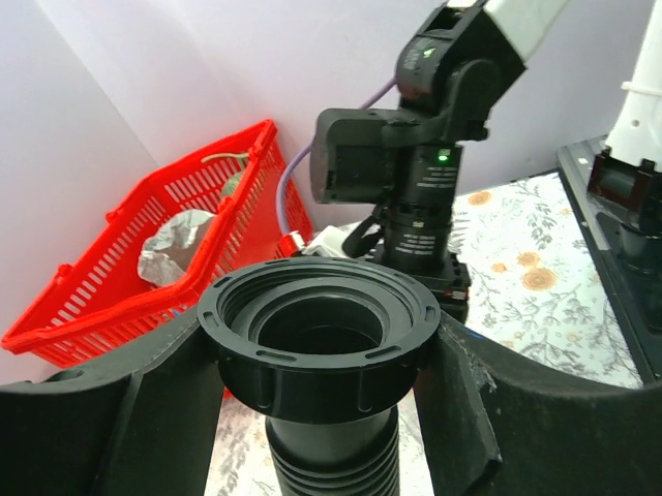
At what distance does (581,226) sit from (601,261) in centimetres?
7.7

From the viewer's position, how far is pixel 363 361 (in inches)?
3.50

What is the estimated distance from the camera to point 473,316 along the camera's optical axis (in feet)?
1.695

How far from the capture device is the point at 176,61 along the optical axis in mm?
712

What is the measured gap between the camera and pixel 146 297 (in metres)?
0.424

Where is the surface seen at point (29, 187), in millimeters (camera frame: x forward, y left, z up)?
(632, 462, 101)

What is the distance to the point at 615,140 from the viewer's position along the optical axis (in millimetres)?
387

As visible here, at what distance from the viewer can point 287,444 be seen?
0.112 m

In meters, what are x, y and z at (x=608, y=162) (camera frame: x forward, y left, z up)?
(0.400, -0.286, 0.089)

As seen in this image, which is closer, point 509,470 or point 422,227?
point 509,470

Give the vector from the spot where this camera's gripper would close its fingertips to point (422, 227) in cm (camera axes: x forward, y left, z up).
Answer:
(17.2, -8.0, 3.7)

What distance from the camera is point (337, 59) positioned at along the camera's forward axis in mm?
657

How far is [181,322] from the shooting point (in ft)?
0.358

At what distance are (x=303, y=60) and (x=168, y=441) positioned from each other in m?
0.682

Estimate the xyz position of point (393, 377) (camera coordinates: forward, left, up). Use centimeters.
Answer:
(9.3, -1.6, -2.9)

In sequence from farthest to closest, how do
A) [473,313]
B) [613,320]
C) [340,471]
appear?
[473,313]
[613,320]
[340,471]

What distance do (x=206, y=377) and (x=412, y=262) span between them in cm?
24.6

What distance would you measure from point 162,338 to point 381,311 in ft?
0.212

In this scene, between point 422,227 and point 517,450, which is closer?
point 517,450

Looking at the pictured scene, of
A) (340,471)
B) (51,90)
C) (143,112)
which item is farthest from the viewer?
(143,112)

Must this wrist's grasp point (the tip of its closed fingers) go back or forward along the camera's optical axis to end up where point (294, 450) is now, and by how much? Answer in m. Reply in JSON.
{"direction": "back", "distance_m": 0.038}

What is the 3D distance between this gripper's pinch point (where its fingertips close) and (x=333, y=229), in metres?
0.267

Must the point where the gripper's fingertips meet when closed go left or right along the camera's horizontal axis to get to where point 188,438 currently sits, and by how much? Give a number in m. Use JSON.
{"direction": "left", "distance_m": 0.032}

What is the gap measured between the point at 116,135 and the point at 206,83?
222 millimetres

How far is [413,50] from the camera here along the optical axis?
0.302 meters

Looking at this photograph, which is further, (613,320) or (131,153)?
(131,153)

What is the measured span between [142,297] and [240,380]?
37.7 centimetres
